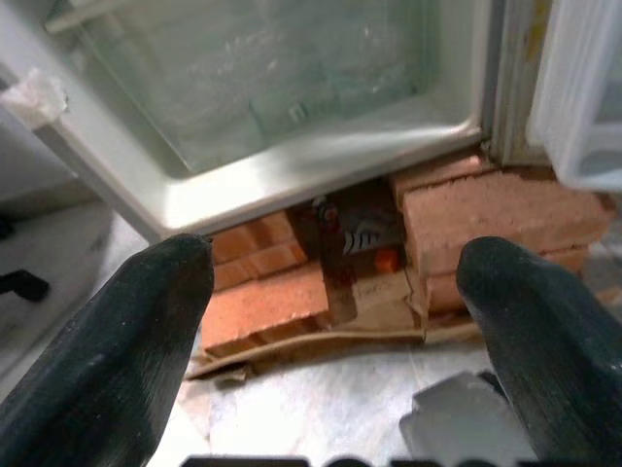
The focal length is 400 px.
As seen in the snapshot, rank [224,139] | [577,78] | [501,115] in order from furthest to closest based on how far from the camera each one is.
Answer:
[224,139] → [501,115] → [577,78]

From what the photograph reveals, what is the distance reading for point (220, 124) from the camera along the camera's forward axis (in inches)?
19.81

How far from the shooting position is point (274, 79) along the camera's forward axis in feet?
1.553

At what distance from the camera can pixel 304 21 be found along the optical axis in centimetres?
42.7

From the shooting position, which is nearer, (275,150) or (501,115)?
(501,115)

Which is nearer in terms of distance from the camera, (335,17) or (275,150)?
(335,17)

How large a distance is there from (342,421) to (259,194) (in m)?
0.339

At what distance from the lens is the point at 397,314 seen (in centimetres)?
61.0

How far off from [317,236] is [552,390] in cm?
66.4

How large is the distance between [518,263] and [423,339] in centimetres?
49.2

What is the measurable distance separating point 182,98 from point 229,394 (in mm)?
446

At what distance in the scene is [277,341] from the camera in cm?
61.9

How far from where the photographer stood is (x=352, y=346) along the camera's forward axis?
2.020ft

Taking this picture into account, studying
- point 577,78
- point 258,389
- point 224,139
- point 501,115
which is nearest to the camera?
point 577,78

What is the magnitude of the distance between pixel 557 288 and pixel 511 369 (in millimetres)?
22

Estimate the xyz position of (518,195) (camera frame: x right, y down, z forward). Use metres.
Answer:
(0.234, -0.043, 0.451)

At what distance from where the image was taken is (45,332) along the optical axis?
0.815m

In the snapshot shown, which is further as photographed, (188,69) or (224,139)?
(224,139)

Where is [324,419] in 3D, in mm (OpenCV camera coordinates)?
(15, 267, 565)

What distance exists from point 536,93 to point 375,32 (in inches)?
7.79

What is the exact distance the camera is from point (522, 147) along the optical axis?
1.352 feet

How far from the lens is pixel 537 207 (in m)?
0.436

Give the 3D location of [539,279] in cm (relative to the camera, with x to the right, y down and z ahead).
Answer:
(4.1, 0.9, 7.2)
